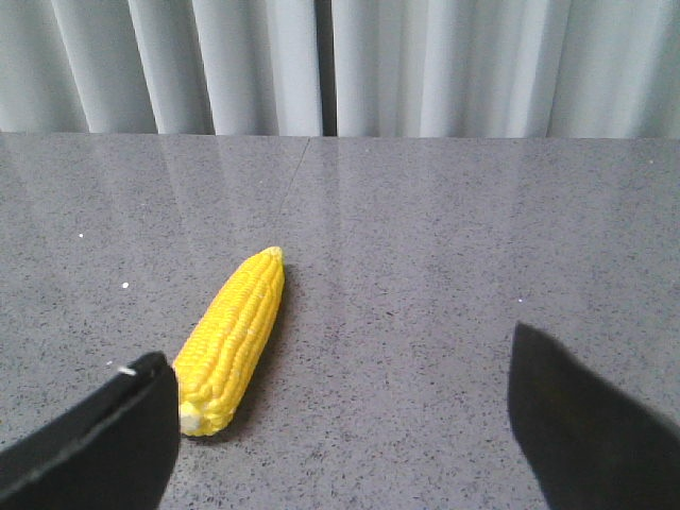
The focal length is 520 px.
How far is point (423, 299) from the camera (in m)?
0.431
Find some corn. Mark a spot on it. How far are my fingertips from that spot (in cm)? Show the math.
Where the fingertips would meet: pixel (350, 386), depth: about 11.7 cm
Corn: pixel (235, 335), depth: about 33.6 cm
Ahead = object depth - fingertip depth = 33.6 - 11.7 = 21.9 cm
Right of the fingertips: about -6.8 cm
Down from the fingertips: about 2.7 cm
Distance = sqrt(ahead^2 + right^2 + down^2) = sqrt(21.9^2 + (-6.8)^2 + 2.7^2) = 23.1 cm
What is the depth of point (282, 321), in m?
0.416
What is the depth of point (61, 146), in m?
0.728
